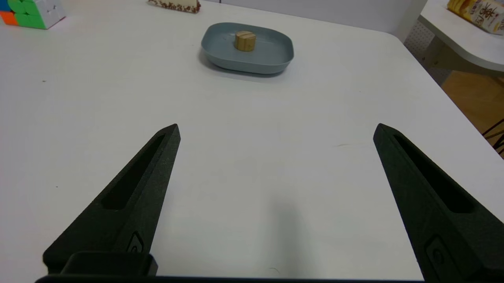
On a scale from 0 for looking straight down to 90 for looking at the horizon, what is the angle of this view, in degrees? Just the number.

46

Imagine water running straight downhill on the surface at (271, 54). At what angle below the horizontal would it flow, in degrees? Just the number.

3

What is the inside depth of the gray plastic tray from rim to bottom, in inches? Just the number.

0.8

